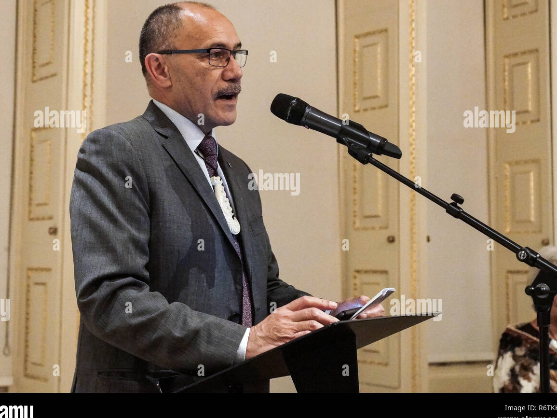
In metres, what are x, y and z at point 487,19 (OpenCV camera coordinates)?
(1.41, -1.28, 4.49)

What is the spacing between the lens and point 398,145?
3.92m

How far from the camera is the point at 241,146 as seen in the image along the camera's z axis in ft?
12.5

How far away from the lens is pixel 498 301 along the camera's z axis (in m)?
4.36

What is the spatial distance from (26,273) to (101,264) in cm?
234

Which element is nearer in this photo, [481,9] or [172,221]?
[172,221]

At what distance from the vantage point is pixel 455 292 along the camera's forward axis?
430cm

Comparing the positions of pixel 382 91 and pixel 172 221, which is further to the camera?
pixel 382 91

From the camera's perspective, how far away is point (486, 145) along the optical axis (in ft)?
14.7

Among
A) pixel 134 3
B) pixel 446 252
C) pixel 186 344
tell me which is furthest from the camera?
pixel 446 252

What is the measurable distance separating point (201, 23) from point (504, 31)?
3103 mm

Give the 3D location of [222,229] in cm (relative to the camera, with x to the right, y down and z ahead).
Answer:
(-15, 6, 176)

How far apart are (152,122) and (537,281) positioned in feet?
3.78

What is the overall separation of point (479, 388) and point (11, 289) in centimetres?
294

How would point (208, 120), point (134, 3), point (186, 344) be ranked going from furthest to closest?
point (134, 3)
point (208, 120)
point (186, 344)

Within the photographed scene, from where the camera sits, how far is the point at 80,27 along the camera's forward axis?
3458 millimetres

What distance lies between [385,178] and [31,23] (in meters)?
2.23

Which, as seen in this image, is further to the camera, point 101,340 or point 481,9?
point 481,9

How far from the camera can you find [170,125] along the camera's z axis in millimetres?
1877

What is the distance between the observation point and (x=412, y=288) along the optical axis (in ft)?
12.8

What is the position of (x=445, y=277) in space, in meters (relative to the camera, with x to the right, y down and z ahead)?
(1.07, 0.44, 4.27)

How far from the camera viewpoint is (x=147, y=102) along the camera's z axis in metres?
3.58

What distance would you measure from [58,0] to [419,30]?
2.06 m
